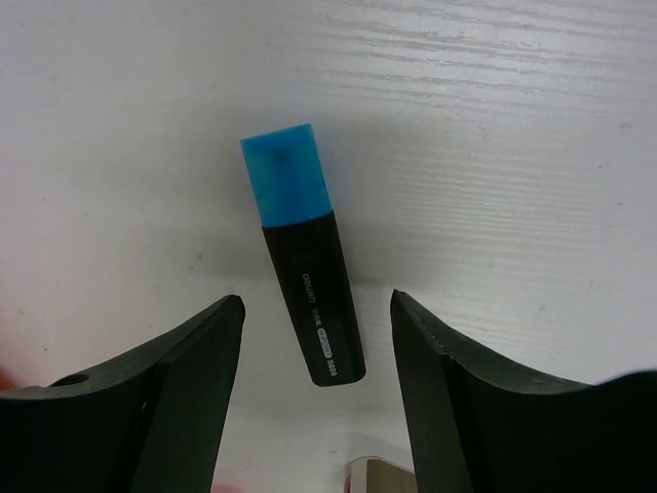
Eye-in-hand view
The estimated length of the blue-capped highlighter at pixel 300,228 is one hundred three millimetres.
The real width of the blue-capped highlighter at pixel 300,228 is roughly twenty-six millimetres.
Along the camera's viewing axis, the blue-capped highlighter at pixel 300,228 is one hundred forty-five millimetres out.
